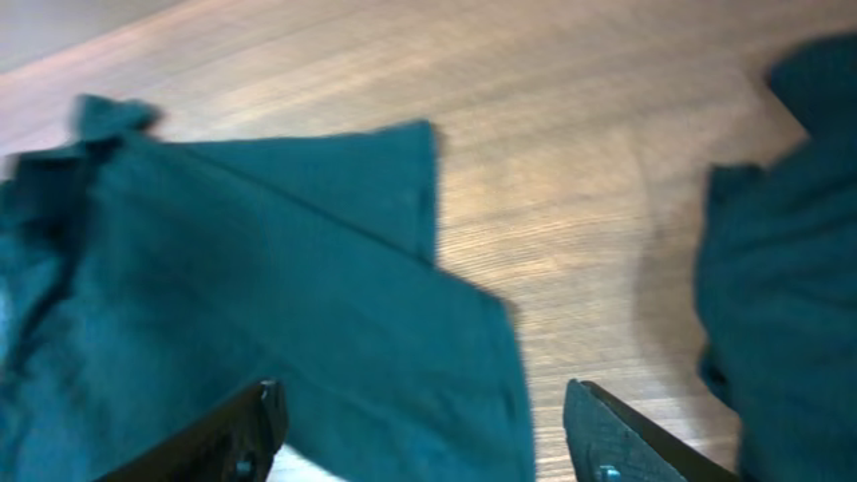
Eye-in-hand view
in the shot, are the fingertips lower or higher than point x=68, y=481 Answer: higher
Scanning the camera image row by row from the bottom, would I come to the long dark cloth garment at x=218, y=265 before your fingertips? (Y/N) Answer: N
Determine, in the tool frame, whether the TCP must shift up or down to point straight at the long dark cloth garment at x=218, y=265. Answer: down
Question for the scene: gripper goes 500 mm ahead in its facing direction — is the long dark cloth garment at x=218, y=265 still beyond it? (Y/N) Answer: N
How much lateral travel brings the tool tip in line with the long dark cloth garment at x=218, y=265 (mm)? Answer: left: 184
